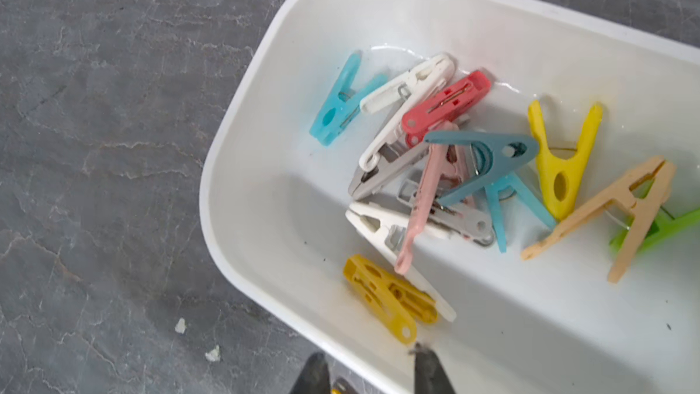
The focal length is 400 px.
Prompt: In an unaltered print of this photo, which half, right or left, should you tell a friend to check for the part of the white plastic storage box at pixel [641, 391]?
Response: Right

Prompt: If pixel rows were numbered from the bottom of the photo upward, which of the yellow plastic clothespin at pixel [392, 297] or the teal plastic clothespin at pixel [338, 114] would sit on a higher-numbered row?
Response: The teal plastic clothespin

